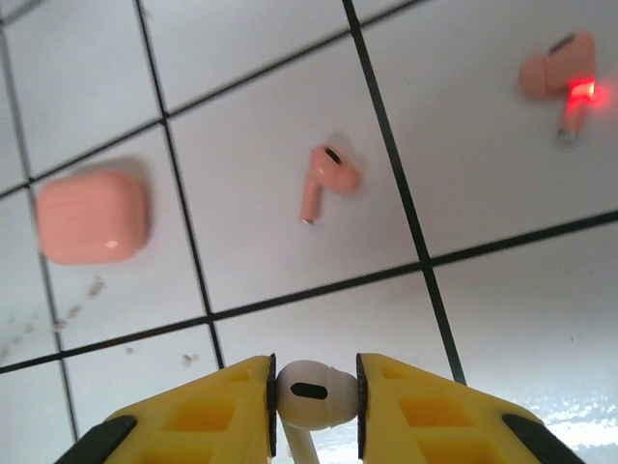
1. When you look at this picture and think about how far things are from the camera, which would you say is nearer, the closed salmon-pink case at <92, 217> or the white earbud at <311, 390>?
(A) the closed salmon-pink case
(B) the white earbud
B
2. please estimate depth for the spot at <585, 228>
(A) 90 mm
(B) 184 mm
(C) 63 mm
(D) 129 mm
D
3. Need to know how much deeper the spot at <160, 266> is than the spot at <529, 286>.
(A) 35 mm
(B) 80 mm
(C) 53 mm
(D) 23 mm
C
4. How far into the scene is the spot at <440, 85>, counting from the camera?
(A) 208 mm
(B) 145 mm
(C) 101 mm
B
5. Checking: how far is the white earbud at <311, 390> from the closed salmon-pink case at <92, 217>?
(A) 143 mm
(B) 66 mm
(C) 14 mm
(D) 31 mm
A
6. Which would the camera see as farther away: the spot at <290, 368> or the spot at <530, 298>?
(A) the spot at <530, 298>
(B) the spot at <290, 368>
A
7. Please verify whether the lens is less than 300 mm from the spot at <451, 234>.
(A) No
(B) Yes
B
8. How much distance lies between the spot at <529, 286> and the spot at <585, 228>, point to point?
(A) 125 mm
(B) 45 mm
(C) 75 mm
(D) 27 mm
D
